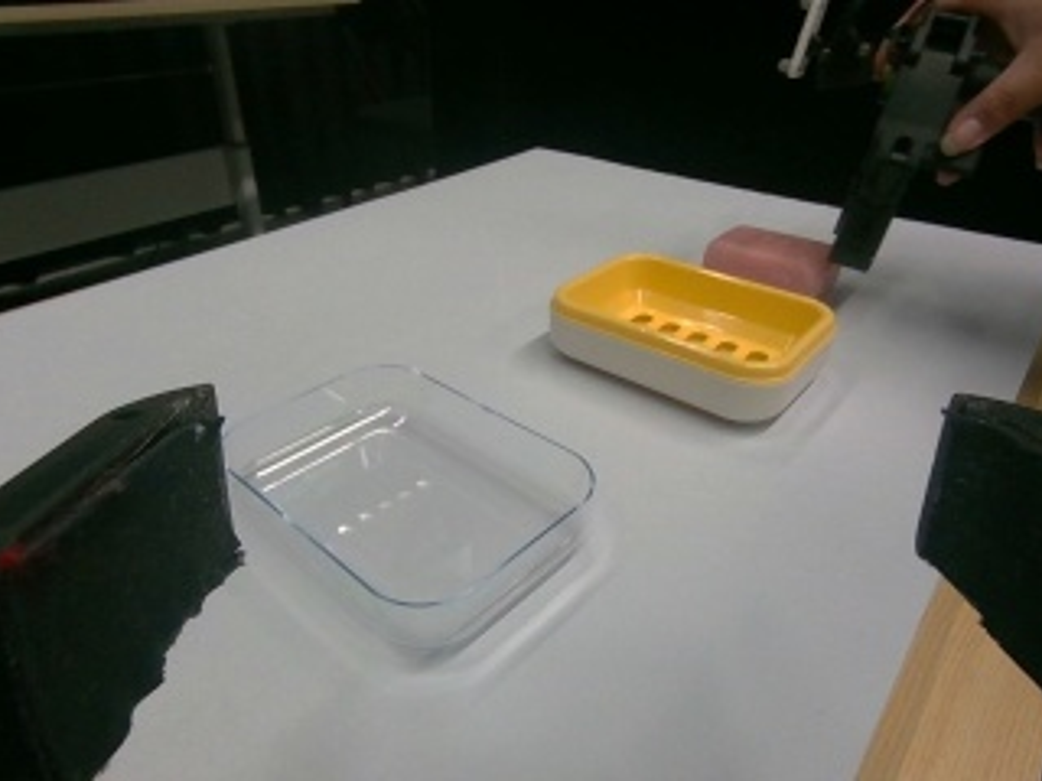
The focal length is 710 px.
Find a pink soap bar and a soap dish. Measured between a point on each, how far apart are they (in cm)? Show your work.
Pink soap bar: at (773, 258), depth ≈ 43.3 cm
Soap dish: at (428, 496), depth ≈ 29.1 cm
Offset across the image ≈ 23.2 cm
Depth offset = 43.3 - 29.1 = 14.2 cm
Straight-line distance = √(offset across the image² + depth offset²) = √(23.2² + 14.2²) = 27.2 cm
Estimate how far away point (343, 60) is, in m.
2.229
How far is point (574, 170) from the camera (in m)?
0.724
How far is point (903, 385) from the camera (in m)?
0.364
